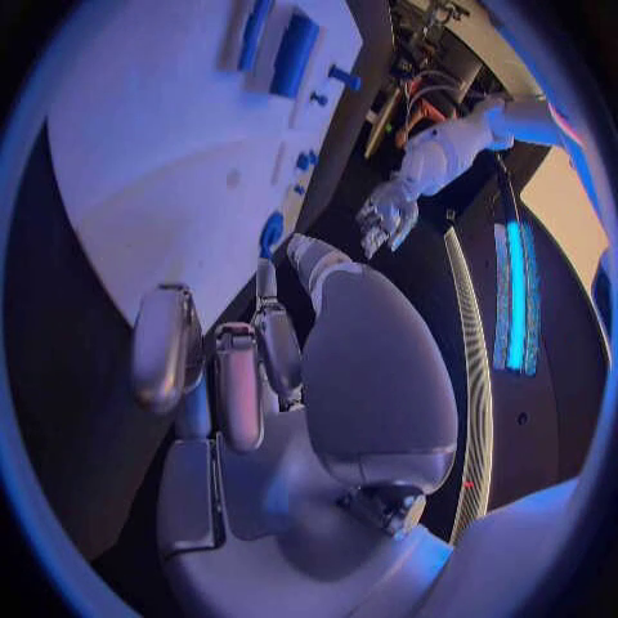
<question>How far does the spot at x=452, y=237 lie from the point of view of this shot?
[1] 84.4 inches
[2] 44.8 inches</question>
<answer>1</answer>
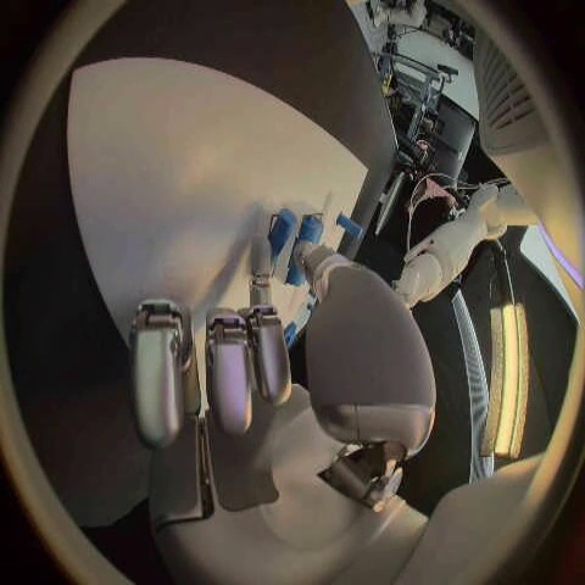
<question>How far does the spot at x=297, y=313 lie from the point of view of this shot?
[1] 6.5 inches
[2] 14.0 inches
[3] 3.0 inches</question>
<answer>2</answer>
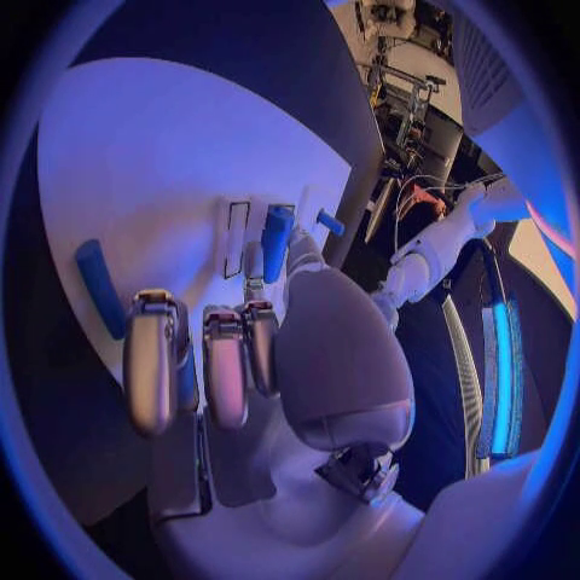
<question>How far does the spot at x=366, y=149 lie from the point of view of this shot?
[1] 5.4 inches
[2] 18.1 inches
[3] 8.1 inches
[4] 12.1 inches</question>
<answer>4</answer>
